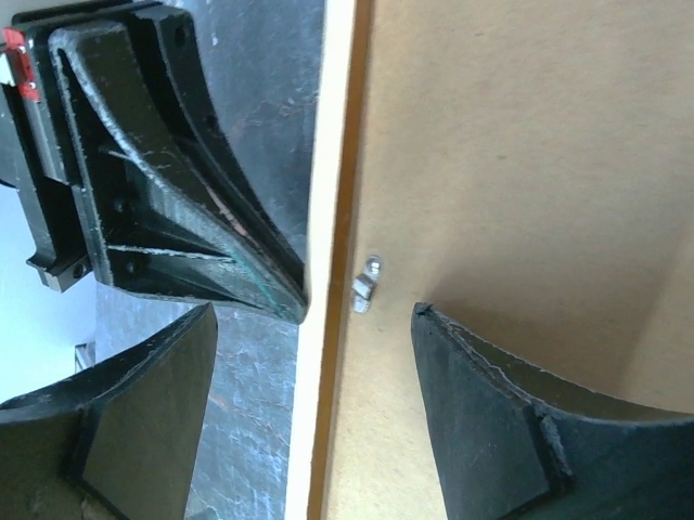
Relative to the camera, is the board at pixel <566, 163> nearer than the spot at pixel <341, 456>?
Yes.
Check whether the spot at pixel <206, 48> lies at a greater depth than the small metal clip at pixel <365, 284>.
Yes.
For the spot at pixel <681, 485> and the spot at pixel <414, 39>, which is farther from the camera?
The spot at pixel <414, 39>.
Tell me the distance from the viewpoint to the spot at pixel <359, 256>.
About 17.5 centimetres.
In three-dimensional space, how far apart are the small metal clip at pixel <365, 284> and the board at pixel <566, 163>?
About 7.9 centimetres.
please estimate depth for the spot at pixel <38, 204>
About 15.7 centimetres.
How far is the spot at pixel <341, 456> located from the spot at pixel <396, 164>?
About 12.0 centimetres.
